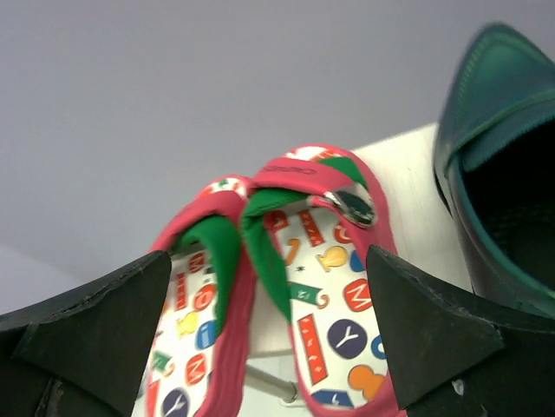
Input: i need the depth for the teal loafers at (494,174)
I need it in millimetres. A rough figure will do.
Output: 235
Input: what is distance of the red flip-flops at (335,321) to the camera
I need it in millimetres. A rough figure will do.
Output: 222
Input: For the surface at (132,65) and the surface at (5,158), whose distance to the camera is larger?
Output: surface at (5,158)
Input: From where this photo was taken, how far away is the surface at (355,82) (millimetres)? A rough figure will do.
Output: 469
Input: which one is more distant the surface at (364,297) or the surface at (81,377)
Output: surface at (364,297)
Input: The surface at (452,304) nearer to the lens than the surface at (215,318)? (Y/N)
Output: Y
